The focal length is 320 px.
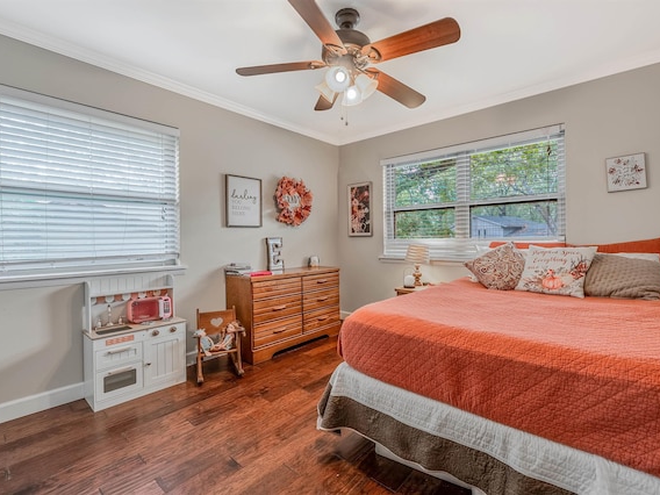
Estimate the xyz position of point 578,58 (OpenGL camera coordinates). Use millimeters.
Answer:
(1865, 1419, -2378)

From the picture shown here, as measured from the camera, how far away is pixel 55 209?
2.28 m

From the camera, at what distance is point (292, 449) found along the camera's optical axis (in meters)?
1.73

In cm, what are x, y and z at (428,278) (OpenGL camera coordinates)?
(109, -34, -353)

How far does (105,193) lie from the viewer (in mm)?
2475

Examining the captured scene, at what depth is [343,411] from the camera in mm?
1668

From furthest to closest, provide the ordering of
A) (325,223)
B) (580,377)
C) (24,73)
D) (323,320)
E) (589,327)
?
(325,223) → (323,320) → (24,73) → (589,327) → (580,377)

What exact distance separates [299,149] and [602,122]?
9.45 ft

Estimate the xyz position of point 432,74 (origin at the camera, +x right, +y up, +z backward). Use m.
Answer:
(0.84, 1.41, -2.61)

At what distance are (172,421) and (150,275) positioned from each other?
1163 mm

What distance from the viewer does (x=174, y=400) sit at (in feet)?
7.55

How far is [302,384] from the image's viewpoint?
8.22 ft

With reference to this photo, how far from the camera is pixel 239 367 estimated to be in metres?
2.68

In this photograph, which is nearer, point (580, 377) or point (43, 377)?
point (580, 377)

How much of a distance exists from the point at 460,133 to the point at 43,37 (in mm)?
3417

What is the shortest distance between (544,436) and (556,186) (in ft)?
8.00

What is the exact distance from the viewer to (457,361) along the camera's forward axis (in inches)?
49.8

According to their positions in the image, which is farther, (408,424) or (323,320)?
(323,320)

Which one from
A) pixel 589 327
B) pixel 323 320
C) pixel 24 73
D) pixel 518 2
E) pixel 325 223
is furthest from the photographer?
pixel 325 223

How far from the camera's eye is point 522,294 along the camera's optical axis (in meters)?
2.17

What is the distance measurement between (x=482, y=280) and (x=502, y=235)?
0.85 metres

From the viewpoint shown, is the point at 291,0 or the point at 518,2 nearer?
the point at 291,0

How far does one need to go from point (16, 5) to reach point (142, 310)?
2.04m
